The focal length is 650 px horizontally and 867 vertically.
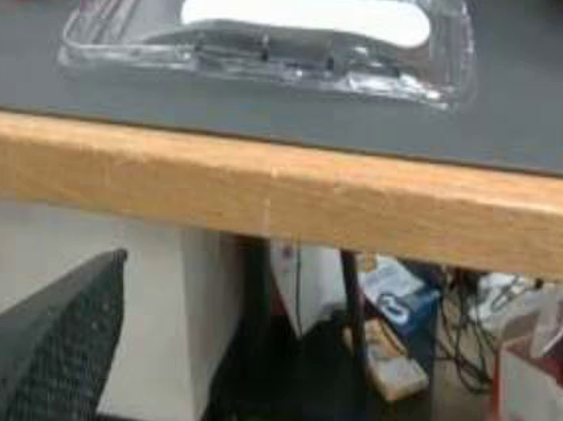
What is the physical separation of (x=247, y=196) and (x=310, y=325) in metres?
1.127

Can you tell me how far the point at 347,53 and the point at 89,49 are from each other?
12.2 cm

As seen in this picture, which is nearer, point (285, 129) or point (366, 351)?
point (285, 129)

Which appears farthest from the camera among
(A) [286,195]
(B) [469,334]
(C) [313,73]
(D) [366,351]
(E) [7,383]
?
(B) [469,334]

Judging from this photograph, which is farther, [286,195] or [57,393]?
[286,195]

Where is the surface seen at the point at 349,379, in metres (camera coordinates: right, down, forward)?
(0.139, 0.259, 1.292)

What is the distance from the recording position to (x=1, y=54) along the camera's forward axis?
35.4 cm

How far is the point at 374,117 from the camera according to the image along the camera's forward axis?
11.13 inches

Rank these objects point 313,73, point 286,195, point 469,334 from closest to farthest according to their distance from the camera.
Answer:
point 286,195 < point 313,73 < point 469,334

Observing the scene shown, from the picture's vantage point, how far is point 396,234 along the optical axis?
0.238m

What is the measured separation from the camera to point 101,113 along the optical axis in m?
0.284

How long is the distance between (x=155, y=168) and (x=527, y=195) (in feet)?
0.464

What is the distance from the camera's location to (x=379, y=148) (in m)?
0.255

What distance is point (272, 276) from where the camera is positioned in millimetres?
1286

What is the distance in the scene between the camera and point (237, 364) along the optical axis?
52.64 inches

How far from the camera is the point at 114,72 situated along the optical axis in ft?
1.078

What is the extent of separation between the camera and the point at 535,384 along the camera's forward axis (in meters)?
0.947

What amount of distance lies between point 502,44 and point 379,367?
943mm

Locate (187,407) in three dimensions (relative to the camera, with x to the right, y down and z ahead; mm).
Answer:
(-174, 279, 1214)

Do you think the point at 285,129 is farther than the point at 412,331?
No

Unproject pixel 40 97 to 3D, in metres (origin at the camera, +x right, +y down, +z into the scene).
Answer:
(-0.108, -0.038, 0.302)

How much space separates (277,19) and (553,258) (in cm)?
16.7

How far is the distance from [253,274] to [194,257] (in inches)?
5.54
